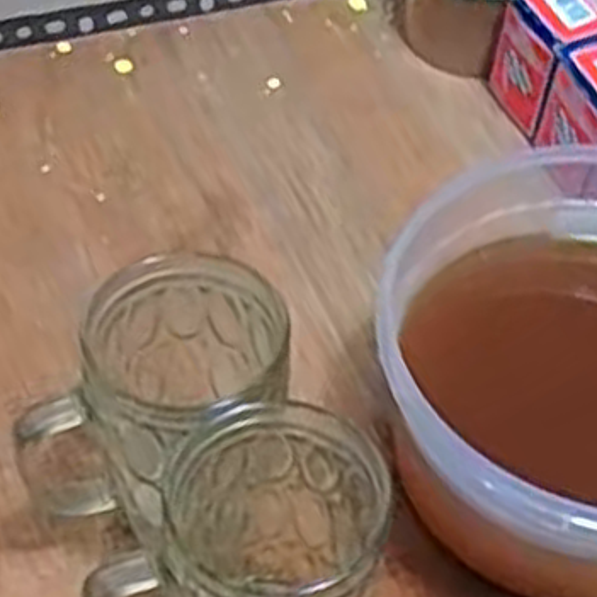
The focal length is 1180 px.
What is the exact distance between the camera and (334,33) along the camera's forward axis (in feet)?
2.45

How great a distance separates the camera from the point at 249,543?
48.2 centimetres

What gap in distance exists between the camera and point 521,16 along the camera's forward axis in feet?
2.18

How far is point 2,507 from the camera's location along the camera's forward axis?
521mm

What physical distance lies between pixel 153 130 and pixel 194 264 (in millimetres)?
249

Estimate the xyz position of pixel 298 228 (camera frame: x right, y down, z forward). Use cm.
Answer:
(0.0, -3.8, 65.5)

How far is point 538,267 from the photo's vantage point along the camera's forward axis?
562 mm

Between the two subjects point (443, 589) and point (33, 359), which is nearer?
point (443, 589)

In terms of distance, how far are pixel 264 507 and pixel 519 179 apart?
0.19 metres

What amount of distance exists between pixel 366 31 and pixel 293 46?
4.8cm

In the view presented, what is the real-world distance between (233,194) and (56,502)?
0.761ft

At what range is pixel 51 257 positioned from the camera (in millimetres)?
633

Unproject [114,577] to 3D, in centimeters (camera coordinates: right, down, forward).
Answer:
(-6.3, 9.6, 40.1)

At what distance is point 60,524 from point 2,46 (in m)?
0.33

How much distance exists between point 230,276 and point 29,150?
0.26m

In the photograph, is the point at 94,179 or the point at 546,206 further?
the point at 94,179

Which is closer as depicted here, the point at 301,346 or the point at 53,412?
the point at 53,412

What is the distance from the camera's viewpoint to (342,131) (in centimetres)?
69.4

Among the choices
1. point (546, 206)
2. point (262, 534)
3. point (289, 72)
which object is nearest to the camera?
point (262, 534)

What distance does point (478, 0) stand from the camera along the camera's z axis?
2.296 ft

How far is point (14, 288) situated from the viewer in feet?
1.99

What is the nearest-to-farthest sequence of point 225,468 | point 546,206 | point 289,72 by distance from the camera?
1. point 225,468
2. point 546,206
3. point 289,72

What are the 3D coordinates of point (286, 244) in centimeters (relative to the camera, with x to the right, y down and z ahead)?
(-0.6, -2.9, 64.4)
